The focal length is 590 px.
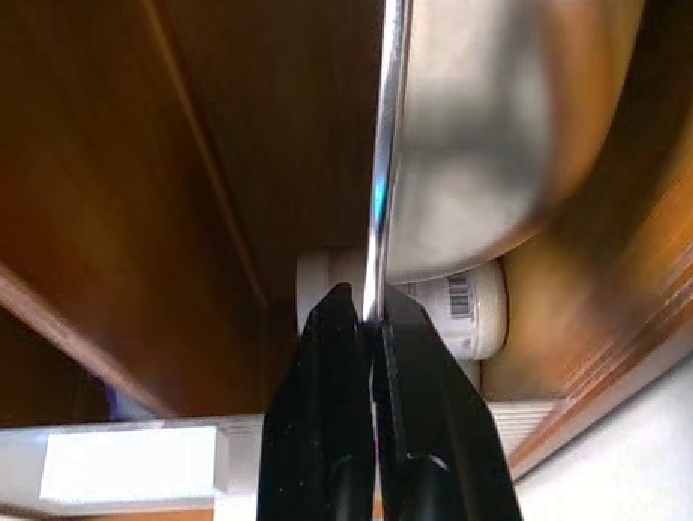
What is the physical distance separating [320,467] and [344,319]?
0.098 feet

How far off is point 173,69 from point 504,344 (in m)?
0.194

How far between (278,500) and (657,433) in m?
0.164

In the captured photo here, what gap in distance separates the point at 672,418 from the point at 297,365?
5.78 inches

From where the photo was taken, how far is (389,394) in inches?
3.16

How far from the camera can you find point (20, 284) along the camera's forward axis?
0.459 ft

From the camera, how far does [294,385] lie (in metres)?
0.081

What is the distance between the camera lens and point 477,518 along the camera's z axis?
67 millimetres

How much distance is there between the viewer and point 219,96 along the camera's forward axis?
28.6cm

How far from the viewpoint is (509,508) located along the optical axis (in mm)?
68

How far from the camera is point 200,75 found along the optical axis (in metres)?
0.275

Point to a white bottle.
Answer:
(462,313)

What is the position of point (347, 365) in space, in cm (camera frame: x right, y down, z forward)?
(0.0, 1.5, 8.5)

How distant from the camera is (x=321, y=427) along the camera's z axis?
75 mm

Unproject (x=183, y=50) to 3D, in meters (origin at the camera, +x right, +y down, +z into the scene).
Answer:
(-0.073, -0.094, 0.263)
